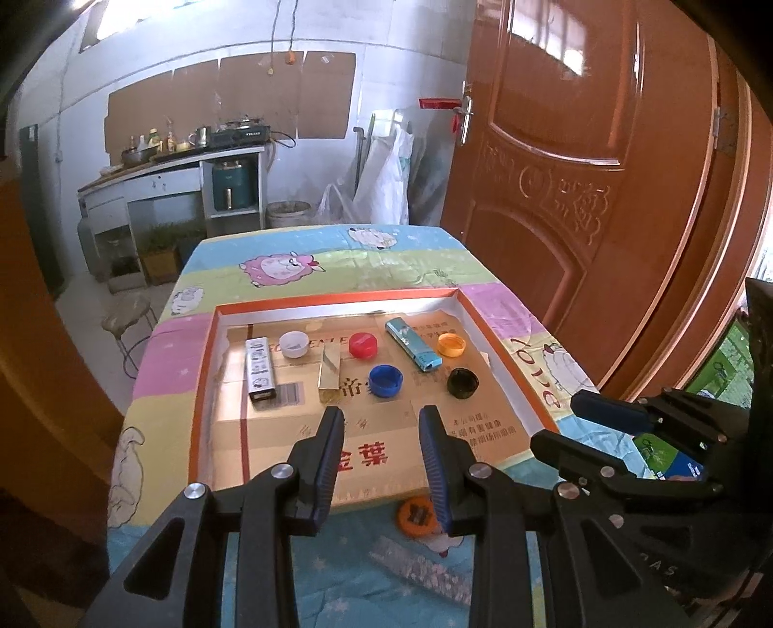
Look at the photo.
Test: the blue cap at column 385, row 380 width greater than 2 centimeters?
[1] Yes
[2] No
[1] Yes
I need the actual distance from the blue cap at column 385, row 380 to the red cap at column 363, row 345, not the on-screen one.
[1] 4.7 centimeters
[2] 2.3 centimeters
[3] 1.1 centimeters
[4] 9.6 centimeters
[1] 4.7 centimeters
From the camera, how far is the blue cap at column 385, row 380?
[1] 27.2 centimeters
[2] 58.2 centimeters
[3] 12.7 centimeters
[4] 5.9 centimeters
[1] 27.2 centimeters
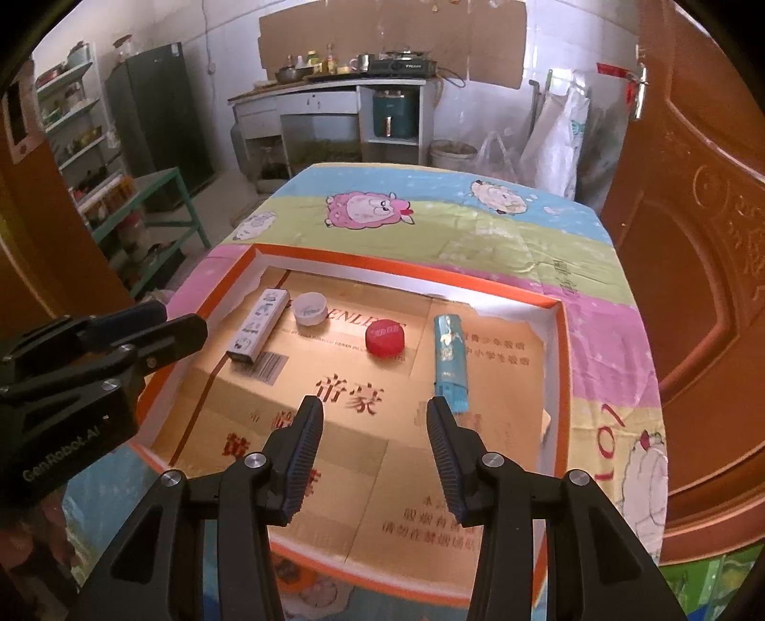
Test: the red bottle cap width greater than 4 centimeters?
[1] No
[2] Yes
[1] No
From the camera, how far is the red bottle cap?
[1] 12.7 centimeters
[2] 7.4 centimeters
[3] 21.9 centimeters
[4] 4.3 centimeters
[3] 21.9 centimeters
